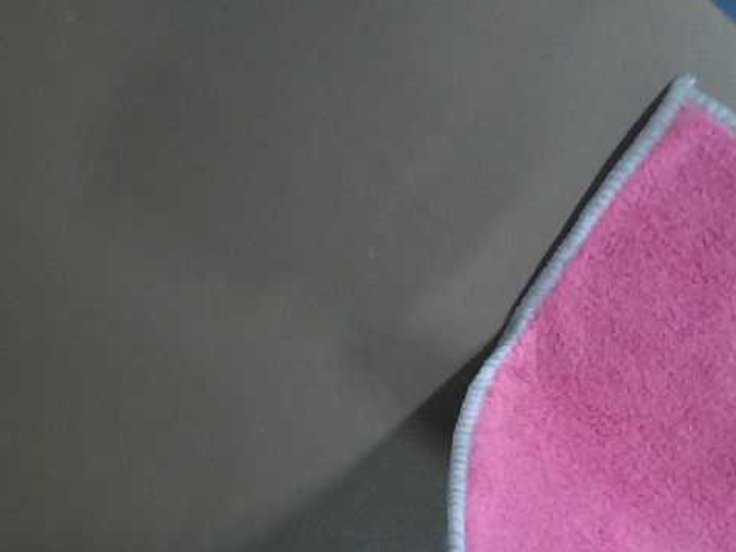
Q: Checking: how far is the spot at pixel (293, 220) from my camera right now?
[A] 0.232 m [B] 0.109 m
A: A
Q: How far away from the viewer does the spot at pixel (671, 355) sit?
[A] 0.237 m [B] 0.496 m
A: A
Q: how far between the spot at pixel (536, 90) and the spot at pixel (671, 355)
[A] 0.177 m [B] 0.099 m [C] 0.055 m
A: B
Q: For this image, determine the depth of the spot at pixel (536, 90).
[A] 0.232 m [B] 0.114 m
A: A
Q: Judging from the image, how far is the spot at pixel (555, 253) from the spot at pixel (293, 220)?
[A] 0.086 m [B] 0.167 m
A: A
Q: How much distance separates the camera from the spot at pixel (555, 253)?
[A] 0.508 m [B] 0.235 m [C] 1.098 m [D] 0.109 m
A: B
